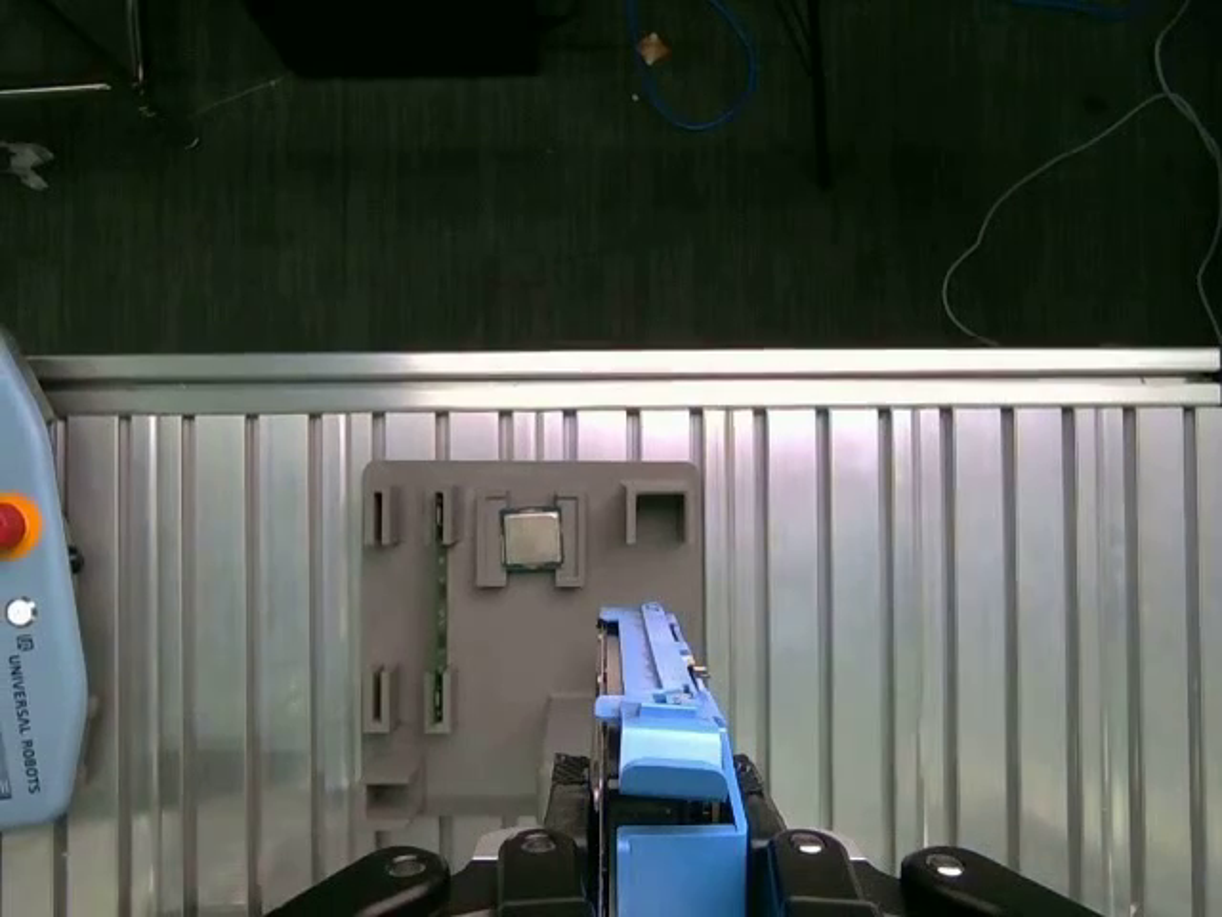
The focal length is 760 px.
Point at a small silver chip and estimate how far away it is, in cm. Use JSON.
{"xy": [531, 545], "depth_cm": 45.1}
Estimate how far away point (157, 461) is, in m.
0.47
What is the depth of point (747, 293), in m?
1.30
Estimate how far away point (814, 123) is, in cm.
130.1
